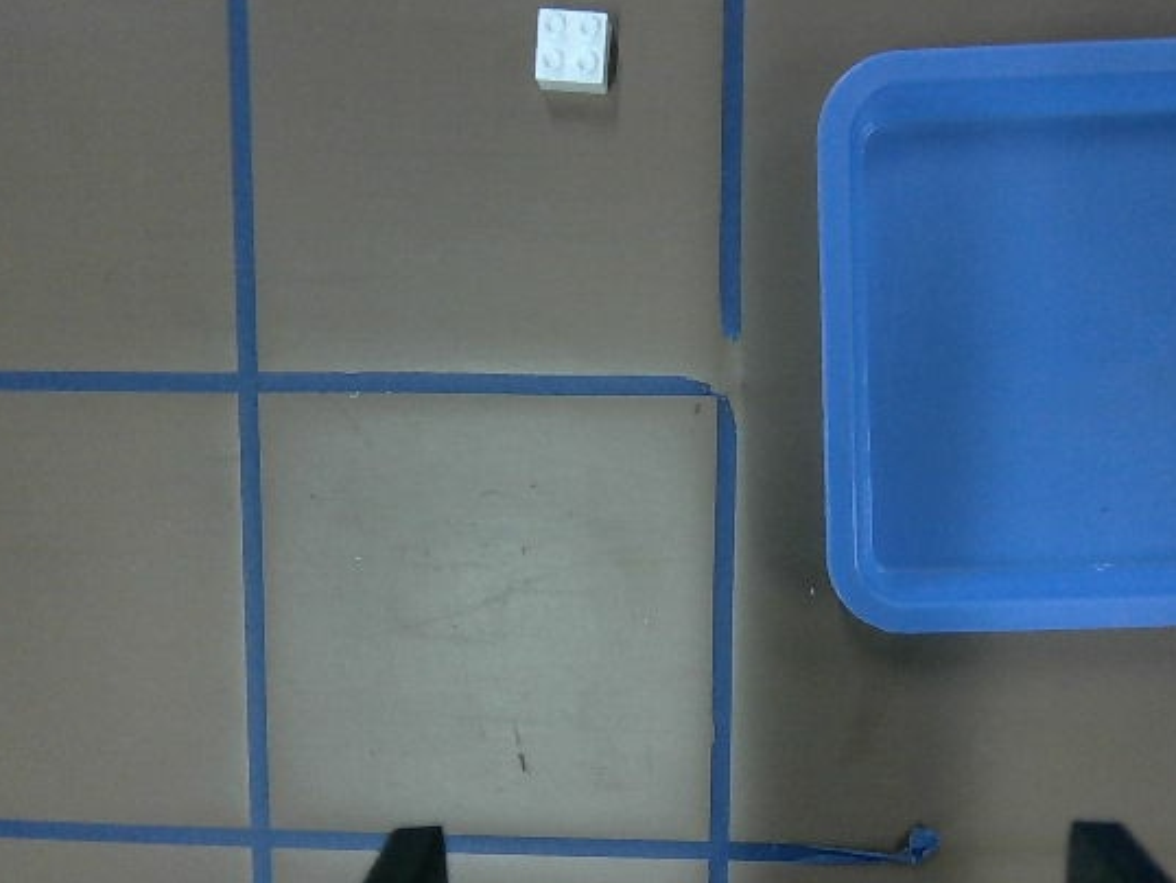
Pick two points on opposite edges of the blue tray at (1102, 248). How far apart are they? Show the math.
True size ≈ 26.1 cm
Edge pixels: (1096, 44), (1109, 623)
Size in the image = √((1109 - 1096)² + (623 - 44)²) = 579 px
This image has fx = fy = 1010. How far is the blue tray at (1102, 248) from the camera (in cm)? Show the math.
Depth = focal length · true size / size in the image = 1010 · 26.1 / 579 = 45.5 cm
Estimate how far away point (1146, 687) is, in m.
0.505
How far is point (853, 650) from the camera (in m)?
0.509
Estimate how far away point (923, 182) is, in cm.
48.3
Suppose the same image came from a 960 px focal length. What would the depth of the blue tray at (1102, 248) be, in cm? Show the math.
Depth = focal length · true size / size in the image = 960 · 26.1 / 579 = 43.3 cm
